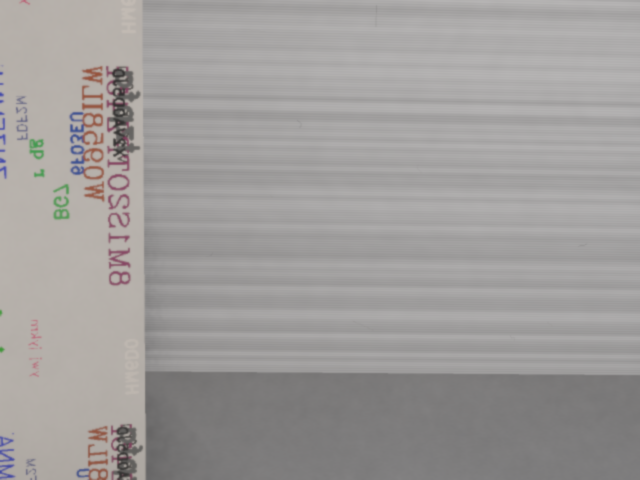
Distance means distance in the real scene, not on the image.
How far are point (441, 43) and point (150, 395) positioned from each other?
0.326 feet

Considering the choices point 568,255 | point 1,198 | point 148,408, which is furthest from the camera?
point 568,255

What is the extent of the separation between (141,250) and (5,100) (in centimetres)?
2.9

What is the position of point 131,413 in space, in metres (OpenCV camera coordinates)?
(-0.028, 0.026, 0.175)

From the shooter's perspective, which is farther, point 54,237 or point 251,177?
point 251,177

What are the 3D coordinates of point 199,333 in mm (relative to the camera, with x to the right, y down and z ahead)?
(-27, 21, 268)

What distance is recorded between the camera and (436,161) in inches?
10.34

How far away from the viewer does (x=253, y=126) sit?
0.259m

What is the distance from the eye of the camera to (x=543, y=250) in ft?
0.877

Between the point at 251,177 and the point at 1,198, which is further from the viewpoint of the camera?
the point at 251,177

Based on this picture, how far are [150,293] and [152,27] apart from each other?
59 mm

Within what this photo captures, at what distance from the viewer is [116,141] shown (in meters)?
0.167

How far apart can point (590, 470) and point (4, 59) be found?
0.126m

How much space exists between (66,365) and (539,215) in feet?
0.429

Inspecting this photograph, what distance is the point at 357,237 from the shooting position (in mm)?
265

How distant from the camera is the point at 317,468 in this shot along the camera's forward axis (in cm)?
21.3

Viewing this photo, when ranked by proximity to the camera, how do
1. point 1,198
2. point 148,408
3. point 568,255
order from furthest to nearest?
point 568,255 > point 148,408 > point 1,198

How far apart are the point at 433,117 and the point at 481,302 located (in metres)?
0.044

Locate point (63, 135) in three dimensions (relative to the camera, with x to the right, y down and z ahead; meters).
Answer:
(-0.036, -0.015, 0.165)

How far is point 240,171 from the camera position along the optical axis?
26.1cm

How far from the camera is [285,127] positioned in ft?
0.852

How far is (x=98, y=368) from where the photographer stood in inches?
6.78

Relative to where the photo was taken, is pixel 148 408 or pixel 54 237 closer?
pixel 54 237
